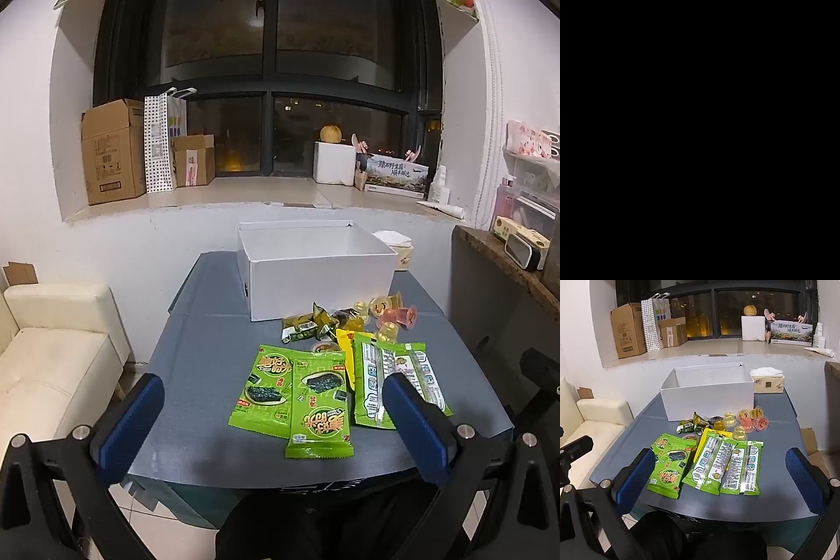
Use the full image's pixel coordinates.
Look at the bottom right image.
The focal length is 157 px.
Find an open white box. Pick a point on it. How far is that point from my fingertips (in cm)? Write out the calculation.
Where the fingertips would meet: pixel (720, 447), depth ≈ 12.9 cm
Open white box: pixel (709, 394), depth ≈ 45.9 cm
Forward = object depth − fingertip depth = 45.9 − 12.9 = 33.0 cm
Right of the fingertips ≈ -2.9 cm
Down from the fingertips ≈ -6.6 cm
Total distance = √(forward² + right² + down²) = √(33.0² + (-2.9)² + (-6.6)²) = 33.8 cm
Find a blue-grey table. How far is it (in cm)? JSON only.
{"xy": [780, 432], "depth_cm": 42.7}
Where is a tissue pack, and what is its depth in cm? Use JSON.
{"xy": [769, 381], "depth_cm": 59.4}
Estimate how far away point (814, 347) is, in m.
0.791
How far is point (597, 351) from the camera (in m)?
0.785
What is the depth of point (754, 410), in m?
0.464
